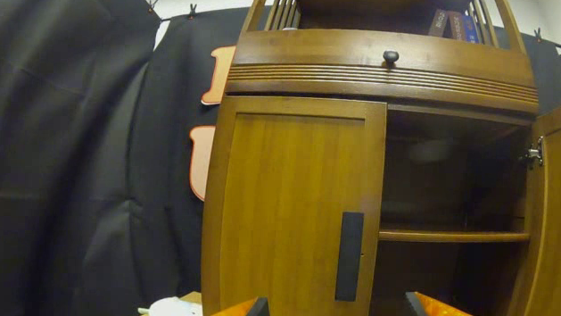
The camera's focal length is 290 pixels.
> Does the spot at pixel <174, 18> fall at a range of less than 900 mm from the camera? (Y/N)
N
> Does the spot at pixel <541, 143> fall at a range of less than 580 mm from the camera? (Y/N)
Y
> Does the spot at pixel <274, 264> fall at a range of less than 640 mm from the camera? (Y/N)
Y
> Does the spot at pixel <120, 261> fall at a range of less than 400 mm from the camera? (Y/N)
N
> Does the spot at pixel <313, 115> fall at a range of less than 1000 mm from the camera? (Y/N)
Y
> Does the spot at pixel <487, 138> fall at a range of less than 330 mm from the camera? (Y/N)
N
> Camera distance of the spot at pixel <270, 181> in mm? Digits only.
453
> In the actual world, the spot at pixel <270, 181> is how far from the spot at pixel <174, 18> in mm? Digits only.
1321
